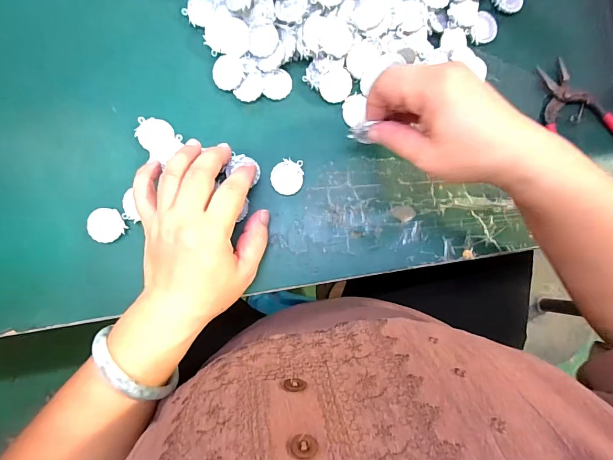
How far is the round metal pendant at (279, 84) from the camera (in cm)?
31.0
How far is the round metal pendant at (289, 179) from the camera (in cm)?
30.5
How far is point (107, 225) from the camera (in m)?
0.29
